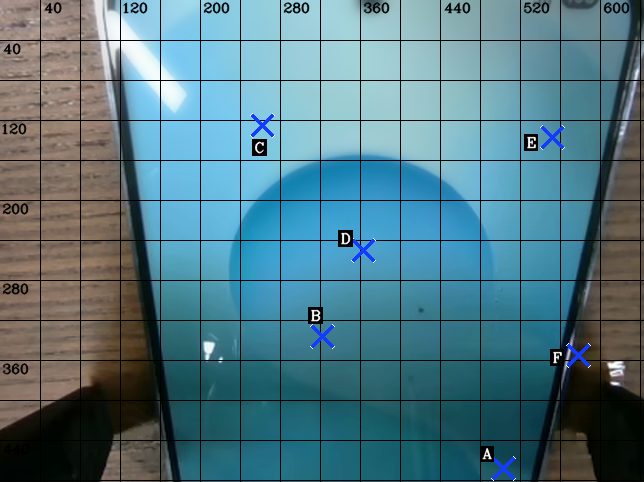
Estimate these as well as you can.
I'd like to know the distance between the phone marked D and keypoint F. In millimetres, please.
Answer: 48 mm
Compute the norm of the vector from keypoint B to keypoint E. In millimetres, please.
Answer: 49 mm
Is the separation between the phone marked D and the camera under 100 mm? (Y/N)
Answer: Y
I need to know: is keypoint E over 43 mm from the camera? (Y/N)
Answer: Y
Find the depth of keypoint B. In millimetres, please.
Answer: 86 mm
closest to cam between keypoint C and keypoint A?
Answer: keypoint C
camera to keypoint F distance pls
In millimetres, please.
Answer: 92 mm
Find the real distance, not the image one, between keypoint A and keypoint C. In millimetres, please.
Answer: 79 mm
